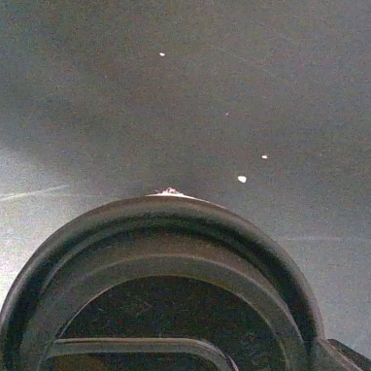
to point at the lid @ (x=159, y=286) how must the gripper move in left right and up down Right: 0 millimetres, then up: 23 millimetres
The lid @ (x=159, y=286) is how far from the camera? 85 millimetres
